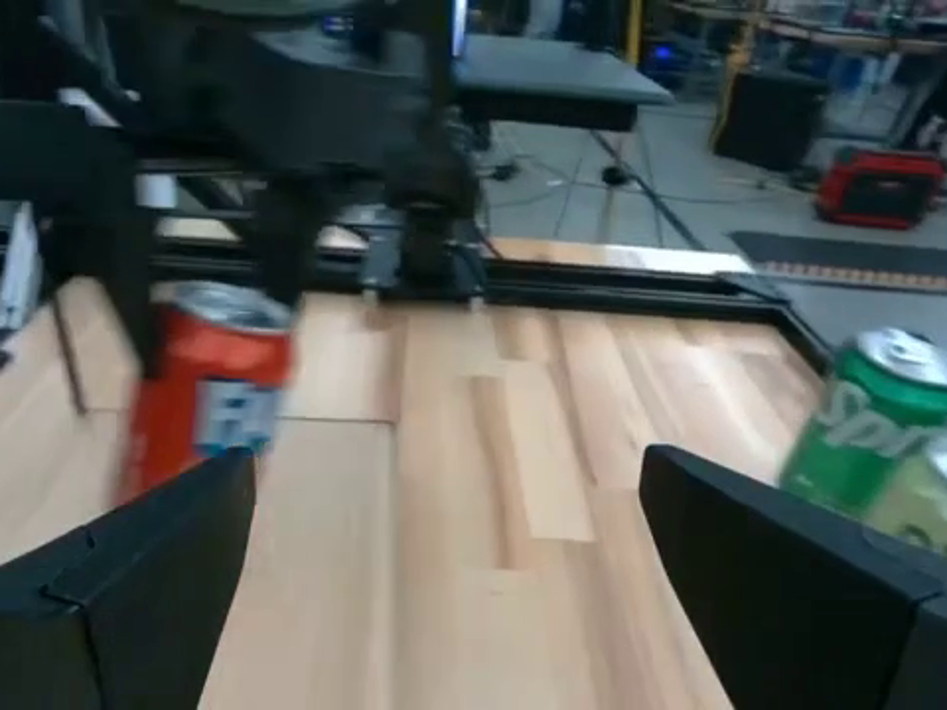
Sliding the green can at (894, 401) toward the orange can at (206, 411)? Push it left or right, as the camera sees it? left
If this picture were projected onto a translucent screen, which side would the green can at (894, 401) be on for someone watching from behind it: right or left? left
